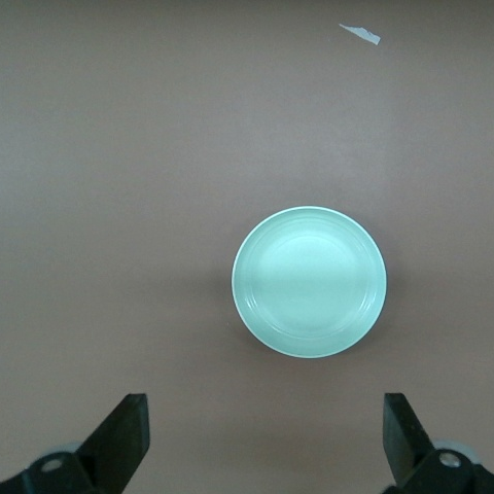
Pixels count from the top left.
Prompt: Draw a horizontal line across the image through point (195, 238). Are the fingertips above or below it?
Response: Below.

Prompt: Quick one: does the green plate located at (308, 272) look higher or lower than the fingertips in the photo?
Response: Higher.

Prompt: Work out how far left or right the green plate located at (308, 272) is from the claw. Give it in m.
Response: Right 0.031 metres.

